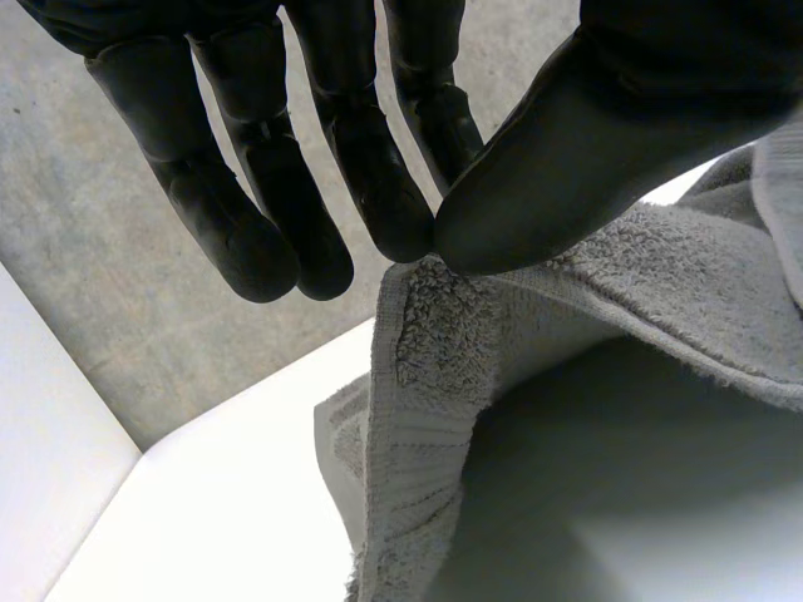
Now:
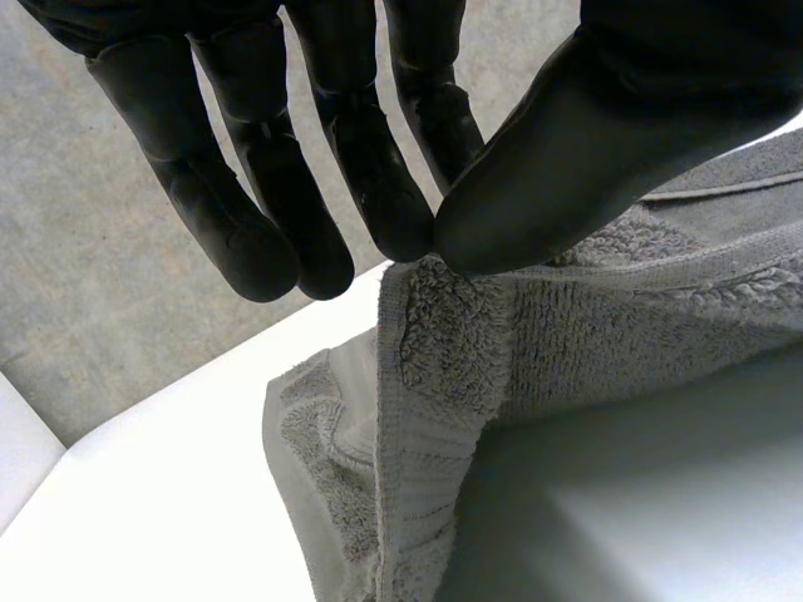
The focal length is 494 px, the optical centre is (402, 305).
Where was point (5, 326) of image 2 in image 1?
[91, 336]
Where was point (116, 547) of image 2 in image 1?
[195, 558]
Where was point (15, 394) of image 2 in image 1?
[98, 400]
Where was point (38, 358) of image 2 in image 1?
[118, 366]
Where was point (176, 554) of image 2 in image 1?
[254, 572]
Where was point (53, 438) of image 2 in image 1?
[130, 442]
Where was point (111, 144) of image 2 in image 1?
hidden
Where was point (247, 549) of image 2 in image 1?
[325, 574]
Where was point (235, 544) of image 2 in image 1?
[312, 567]
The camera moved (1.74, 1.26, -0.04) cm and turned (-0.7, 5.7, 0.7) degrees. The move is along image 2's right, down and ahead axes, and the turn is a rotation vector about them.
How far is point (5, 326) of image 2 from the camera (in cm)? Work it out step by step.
Match in image 1: (91, 336)
Lens distortion: small
Without the rotation = (91, 336) rotated by (0.7, -5.7, -0.7) degrees = (18, 336)
Parallax in x = 18 − 5 = 13 px
Pixels from centre = 18 − 402 = -384 px
Depth = (focal length × move right − pixels from centre × move ahead) ÷ parallax = (494 × 1.74 − (-384) × (-0.04)) ÷ 13 = (859.56 − 15.36) ÷ 13 = 844.2 ÷ 13 = 64.9 cm
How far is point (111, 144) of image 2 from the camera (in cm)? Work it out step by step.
Match in image 1: hidden, so can't triangulate
Depth by eye ≈ 64.3 cm
